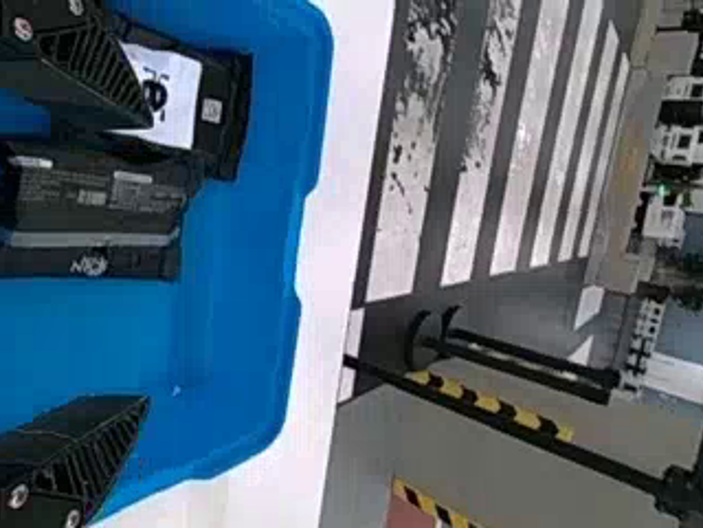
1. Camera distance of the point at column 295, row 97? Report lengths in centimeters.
33
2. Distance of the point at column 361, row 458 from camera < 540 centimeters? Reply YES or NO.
YES
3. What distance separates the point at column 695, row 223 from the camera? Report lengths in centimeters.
1100
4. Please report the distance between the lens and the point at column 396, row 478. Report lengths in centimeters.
266
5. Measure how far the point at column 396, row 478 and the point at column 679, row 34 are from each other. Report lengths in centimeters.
587
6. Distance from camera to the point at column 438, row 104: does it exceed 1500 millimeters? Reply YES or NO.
YES
